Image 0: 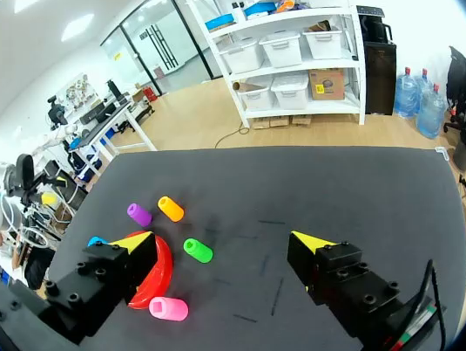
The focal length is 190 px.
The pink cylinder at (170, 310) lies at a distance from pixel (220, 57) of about 155.1 cm.
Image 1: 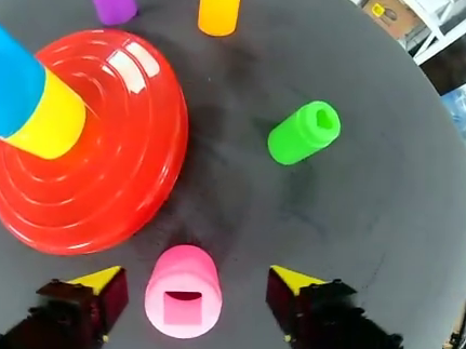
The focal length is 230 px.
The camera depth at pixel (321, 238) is 15.4 cm.
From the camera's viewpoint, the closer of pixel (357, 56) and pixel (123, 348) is pixel (123, 348).
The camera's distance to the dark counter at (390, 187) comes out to 17.2 cm.
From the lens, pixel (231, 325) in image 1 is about 13.4 cm away.
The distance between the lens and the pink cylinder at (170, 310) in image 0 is 20.0 cm.
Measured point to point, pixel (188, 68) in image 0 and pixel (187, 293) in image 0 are 389.8 cm apart.
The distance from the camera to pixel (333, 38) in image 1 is 18.7 cm.
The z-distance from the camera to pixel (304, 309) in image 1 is 6.8 cm.
